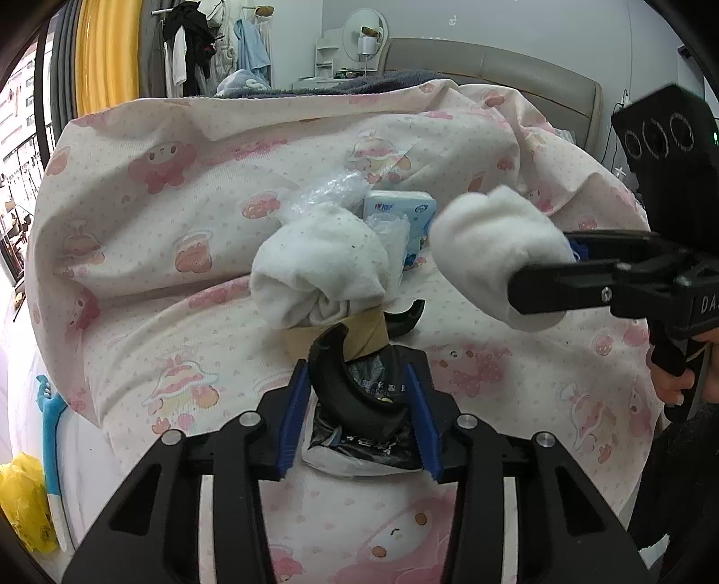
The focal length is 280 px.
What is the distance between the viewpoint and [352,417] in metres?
0.103

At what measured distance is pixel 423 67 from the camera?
52.45 inches

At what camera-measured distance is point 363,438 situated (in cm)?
10.2

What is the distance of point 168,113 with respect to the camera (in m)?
0.157

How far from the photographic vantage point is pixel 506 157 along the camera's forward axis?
0.258m

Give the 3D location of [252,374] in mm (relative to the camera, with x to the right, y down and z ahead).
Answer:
(-59, 43, 144)

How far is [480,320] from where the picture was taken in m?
0.185

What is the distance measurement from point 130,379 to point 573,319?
34.4 cm

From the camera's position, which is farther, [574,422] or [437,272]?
[437,272]

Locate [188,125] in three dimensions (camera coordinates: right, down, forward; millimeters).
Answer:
(-152, -156, 178)

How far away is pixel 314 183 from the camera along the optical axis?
19.8 centimetres

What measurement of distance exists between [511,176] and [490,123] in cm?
6.9

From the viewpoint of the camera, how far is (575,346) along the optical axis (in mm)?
163

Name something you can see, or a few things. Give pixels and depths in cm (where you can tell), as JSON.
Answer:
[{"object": "blue toy", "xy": [50, 409]}, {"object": "cardboard tube", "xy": [359, 334], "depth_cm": 13.4}, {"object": "blue tissue pack", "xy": [400, 210], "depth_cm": 19.4}, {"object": "yellow curtain", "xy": [104, 55]}, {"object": "crumpled black wrapper", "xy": [364, 449], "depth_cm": 9.9}, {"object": "pink-patterned quilt", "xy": [179, 278], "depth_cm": 17.6}]

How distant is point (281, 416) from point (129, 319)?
0.621 ft

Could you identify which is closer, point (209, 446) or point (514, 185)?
point (209, 446)

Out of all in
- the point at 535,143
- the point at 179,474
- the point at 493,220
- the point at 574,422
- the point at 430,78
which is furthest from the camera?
the point at 430,78

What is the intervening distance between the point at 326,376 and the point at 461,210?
85mm
